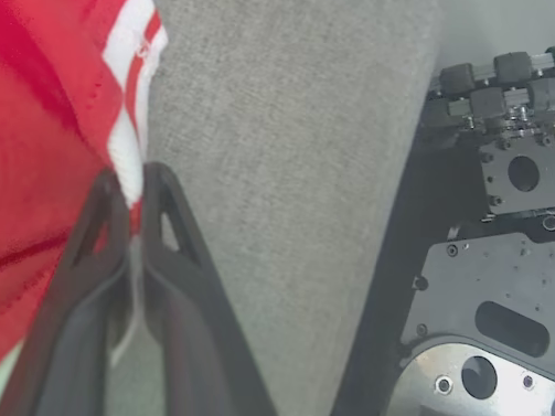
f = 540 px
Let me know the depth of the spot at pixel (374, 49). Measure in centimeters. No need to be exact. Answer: I'd say 15 centimeters.
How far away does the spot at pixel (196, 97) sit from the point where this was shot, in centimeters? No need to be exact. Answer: It's roughly 13 centimeters from the lens.
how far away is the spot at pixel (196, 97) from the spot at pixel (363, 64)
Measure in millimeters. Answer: Straight line: 52 millimeters.
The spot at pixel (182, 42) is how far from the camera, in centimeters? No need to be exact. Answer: Approximately 12 centimeters.
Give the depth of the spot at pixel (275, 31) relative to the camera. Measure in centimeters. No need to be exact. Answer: 14 centimeters.
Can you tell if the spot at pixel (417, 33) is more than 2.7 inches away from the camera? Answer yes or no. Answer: Yes
